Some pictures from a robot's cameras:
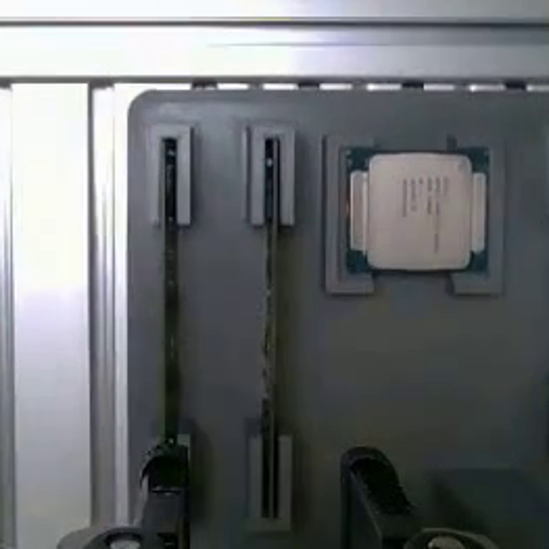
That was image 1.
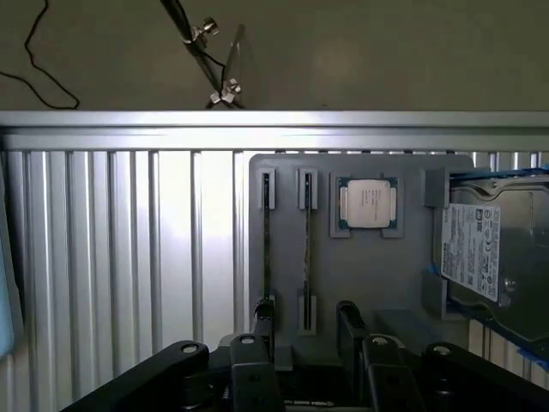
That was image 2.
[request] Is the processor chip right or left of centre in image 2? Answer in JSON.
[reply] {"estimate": "right"}
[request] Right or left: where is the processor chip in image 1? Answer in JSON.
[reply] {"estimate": "right"}
